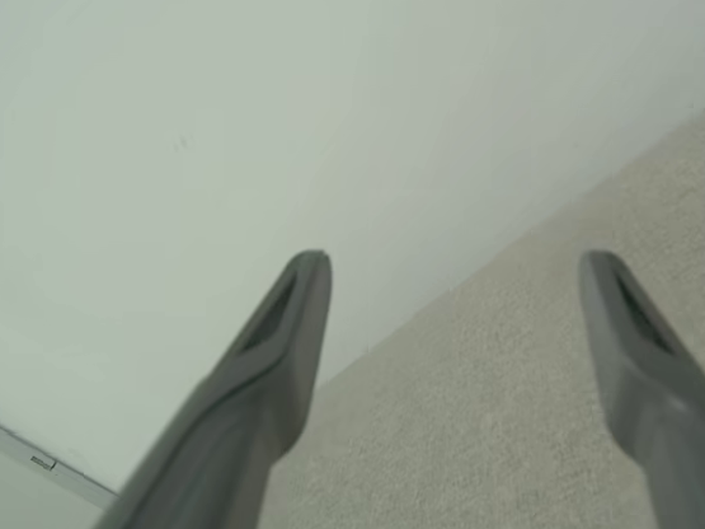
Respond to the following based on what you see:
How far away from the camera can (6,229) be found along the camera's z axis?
83.7 centimetres

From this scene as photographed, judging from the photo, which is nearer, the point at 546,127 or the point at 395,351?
the point at 395,351

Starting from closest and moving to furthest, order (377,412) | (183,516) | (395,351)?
(183,516) → (377,412) → (395,351)

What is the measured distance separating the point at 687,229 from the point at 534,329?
0.106m

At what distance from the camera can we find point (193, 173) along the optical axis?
2.400ft

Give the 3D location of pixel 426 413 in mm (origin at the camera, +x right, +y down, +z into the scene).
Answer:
(48, 96, 400)

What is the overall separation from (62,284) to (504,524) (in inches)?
29.33

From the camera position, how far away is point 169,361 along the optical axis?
912mm

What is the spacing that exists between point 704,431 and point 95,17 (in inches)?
27.91

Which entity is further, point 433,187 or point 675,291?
point 433,187

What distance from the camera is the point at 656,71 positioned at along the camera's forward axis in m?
0.552

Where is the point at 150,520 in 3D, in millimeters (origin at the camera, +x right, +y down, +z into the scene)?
(-21, 26, 68)

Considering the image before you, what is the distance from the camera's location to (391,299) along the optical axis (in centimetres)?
77.0

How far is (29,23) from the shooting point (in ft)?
2.200

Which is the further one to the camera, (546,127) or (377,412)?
(546,127)

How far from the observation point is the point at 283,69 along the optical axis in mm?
637

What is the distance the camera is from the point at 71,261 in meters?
0.844

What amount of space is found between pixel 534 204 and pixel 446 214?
0.323 ft

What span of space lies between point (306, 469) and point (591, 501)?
27.8cm

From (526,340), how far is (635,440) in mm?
294

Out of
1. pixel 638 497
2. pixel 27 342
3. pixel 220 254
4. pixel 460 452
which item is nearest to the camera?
pixel 638 497

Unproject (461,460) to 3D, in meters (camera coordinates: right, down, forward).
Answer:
(0.059, 0.106, 0.336)

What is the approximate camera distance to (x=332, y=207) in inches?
28.21
